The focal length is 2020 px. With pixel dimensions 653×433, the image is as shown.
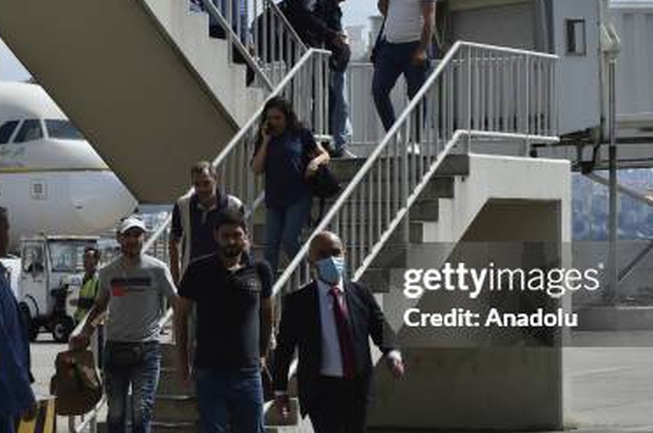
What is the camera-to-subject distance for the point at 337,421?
10.3 meters

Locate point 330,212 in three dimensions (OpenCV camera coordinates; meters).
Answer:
(0.03, -0.03, 14.58)

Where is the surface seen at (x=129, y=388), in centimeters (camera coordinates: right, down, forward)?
(-127, 111, 1298)

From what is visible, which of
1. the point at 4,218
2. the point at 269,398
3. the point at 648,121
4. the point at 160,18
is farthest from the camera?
the point at 648,121

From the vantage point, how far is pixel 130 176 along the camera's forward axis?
56.0 ft

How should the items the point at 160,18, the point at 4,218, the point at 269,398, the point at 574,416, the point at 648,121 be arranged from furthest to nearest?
the point at 648,121 > the point at 574,416 > the point at 160,18 > the point at 269,398 > the point at 4,218

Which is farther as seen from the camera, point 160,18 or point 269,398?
point 160,18

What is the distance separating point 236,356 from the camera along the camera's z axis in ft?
36.4

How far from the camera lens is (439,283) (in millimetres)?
17053

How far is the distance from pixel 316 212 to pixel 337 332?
5.54 m

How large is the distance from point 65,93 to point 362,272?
316 cm

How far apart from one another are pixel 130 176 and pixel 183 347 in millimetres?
5923

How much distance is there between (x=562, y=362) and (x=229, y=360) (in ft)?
22.8

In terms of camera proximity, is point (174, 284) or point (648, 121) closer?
point (174, 284)

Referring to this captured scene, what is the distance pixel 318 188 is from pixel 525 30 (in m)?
12.9

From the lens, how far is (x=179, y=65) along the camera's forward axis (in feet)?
52.4

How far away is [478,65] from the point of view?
56.2 ft

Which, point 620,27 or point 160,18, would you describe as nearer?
point 160,18

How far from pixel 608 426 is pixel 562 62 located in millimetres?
10186

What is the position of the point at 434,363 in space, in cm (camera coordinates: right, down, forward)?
(96, 131, 1790)

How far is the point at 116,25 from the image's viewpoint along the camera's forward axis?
15662mm

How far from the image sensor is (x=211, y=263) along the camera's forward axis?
36.7ft

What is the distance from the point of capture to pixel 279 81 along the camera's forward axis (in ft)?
55.4
